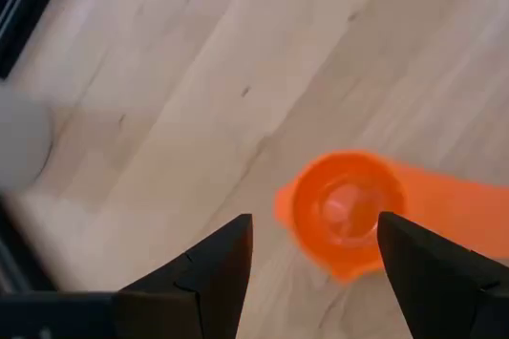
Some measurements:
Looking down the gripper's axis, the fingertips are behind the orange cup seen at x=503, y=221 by 28 millimetres.
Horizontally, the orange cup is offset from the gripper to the right.
